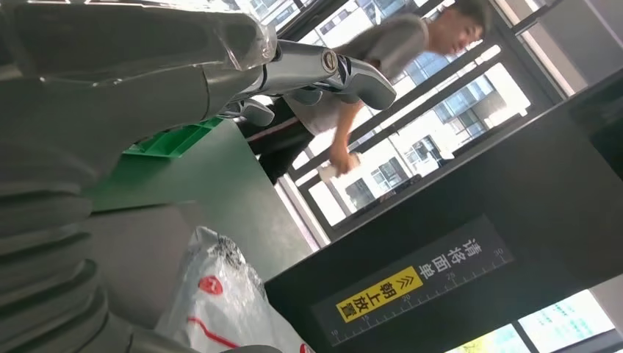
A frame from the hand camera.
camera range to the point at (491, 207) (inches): 11.5
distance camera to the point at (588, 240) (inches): 10.6
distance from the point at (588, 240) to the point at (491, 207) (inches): 3.1
